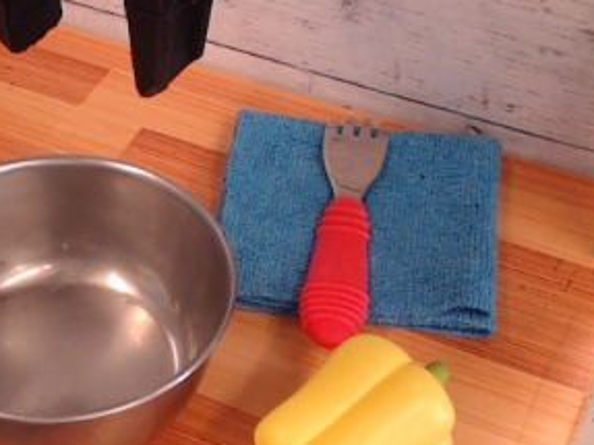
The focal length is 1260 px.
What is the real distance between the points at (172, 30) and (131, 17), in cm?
1.3
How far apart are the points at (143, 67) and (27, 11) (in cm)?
5.6
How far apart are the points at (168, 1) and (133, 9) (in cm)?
1.3
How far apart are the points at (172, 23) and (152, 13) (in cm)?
0.7
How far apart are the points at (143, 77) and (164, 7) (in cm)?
3.0
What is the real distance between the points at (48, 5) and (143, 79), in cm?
5.8
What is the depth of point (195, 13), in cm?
38.2
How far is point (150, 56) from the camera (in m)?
0.37
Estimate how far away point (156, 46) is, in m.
0.37
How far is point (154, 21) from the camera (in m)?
0.36
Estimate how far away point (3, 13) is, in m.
0.40
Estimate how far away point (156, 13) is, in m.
0.36
